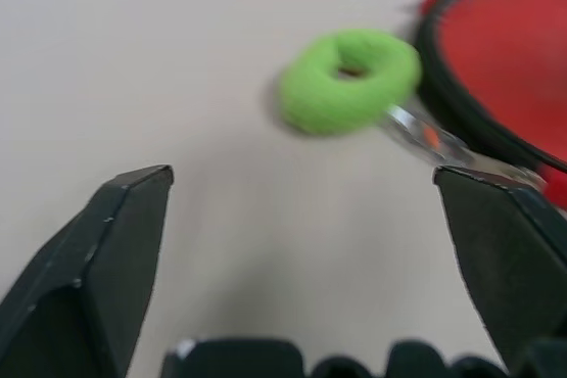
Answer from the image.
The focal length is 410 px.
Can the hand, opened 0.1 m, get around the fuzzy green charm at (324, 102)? yes
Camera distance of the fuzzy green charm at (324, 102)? 188 mm from the camera.
